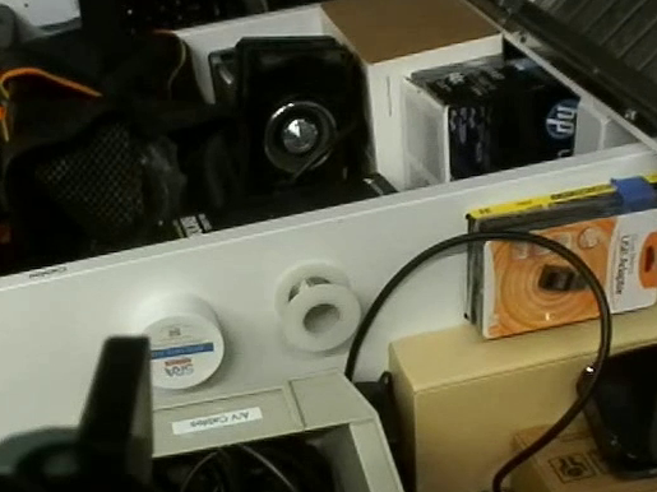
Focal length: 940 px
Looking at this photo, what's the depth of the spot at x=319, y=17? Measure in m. 0.979 m
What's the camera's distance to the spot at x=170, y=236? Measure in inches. 32.0 in
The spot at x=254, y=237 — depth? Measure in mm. 624 mm
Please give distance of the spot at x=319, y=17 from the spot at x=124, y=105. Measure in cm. 26.1 cm
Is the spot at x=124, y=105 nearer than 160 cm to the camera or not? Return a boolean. True
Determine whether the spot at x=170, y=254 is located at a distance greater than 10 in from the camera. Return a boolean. True
